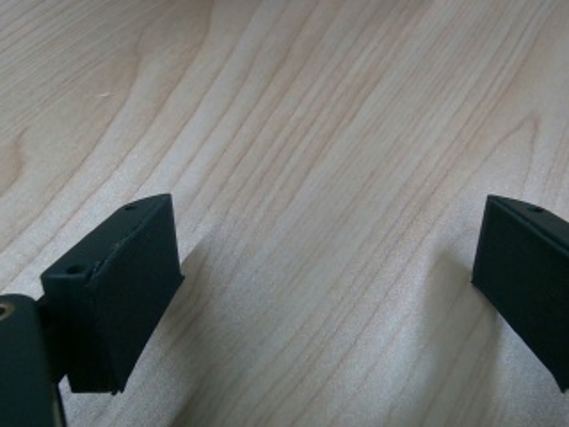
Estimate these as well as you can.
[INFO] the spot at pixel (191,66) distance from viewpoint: 0.136 m.
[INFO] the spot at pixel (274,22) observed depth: 0.145 m.
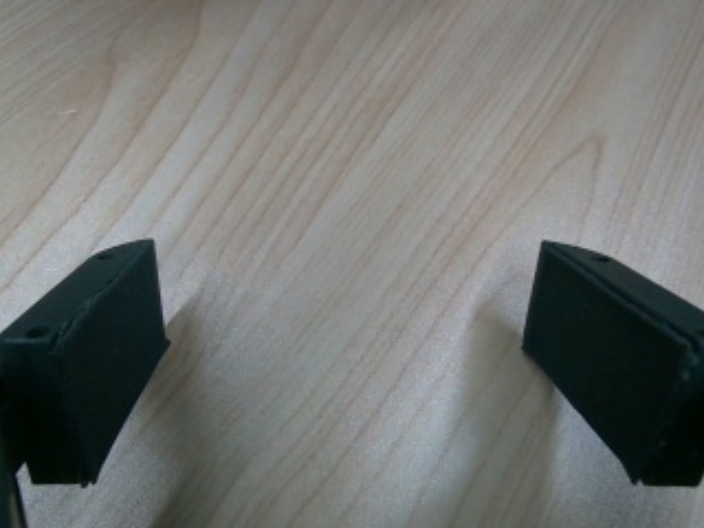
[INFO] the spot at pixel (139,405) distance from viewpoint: 0.093 m.
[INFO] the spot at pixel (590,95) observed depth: 0.141 m.
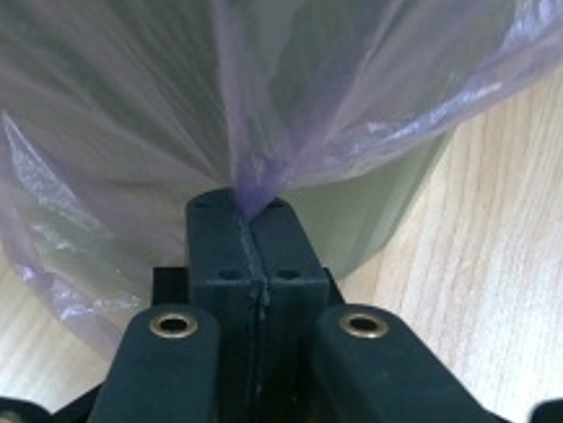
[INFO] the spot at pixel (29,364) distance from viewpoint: 0.166 m.
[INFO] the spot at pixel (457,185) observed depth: 0.216 m.
